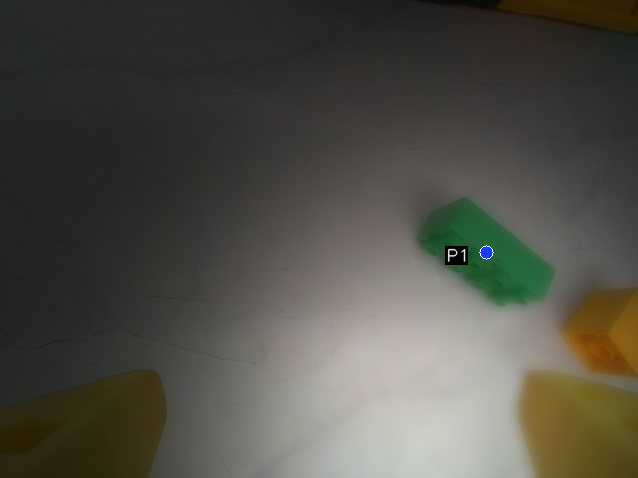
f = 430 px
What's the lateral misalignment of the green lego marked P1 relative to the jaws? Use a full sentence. The sideways correction needed to align the end effector with the green lego marked P1 is 0.070 m right.
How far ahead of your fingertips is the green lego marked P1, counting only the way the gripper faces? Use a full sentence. The fingertips would draw level with the green lego marked P1 after a forward move of 0.112 m.
